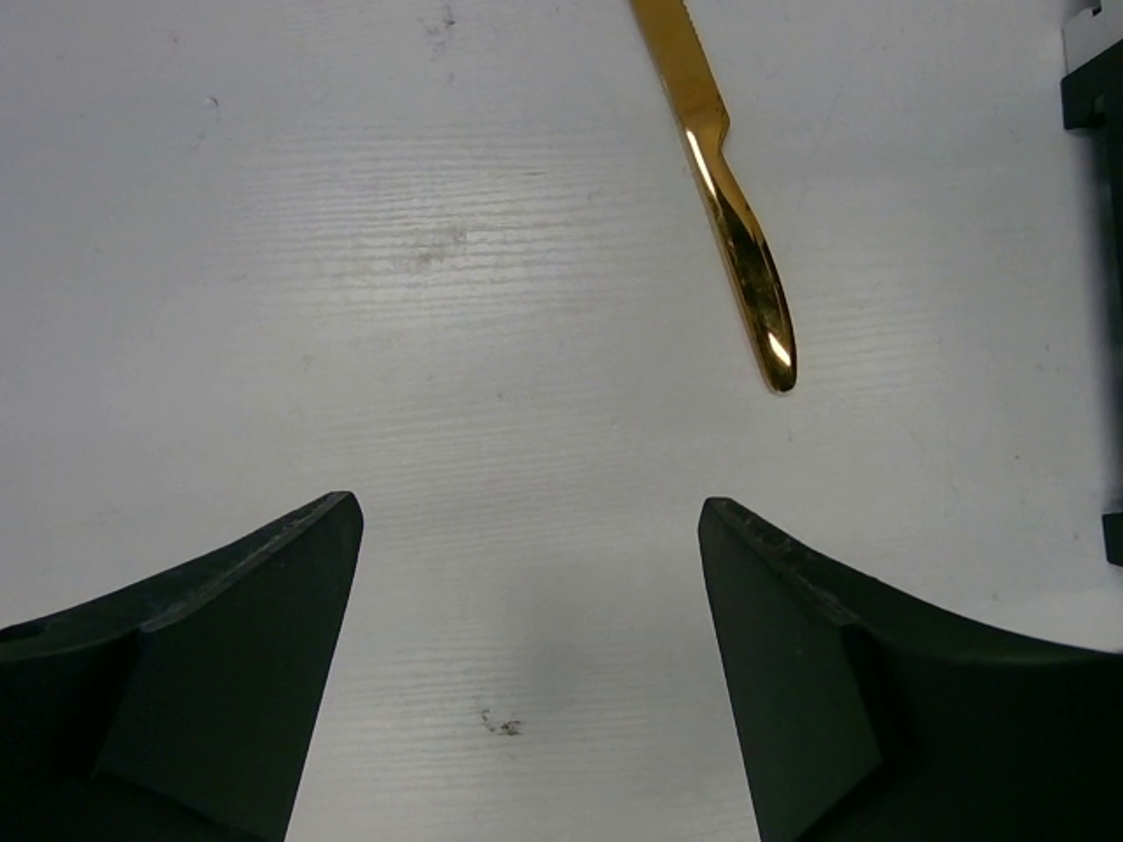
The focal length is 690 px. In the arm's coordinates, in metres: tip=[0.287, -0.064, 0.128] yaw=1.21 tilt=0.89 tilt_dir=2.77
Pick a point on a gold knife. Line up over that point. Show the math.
Gold knife: at (657, 27)
Going straight down, the gripper lands at: (534, 479)
Error right in the image ≈ 0.045 m
Error up in the image ≈ 0.171 m
Image right, in the arm's axes = (cos(yaw), sin(yaw)) = (cos(1.21), sin(1.21)) = (0.353, 0.936)
Image up, in the arm's axes = (-sin(yaw), cos(yaw)) = (-0.936, 0.353)
Move = error right × image right + error up × image up = 0.045 × (0.353, 0.936) + 0.171 × (-0.936, 0.353) = (-0.144, 0.102) m
Target = tip + move = (0.287, -0.064) + (-0.144, 0.102) = (0.143, 0.038) m
Length of the move = √((-0.144)² + 0.102²) = 0.176 m
Lined up to begin with (within 0.02 m)? 0.176 ≥ 0.02, so no
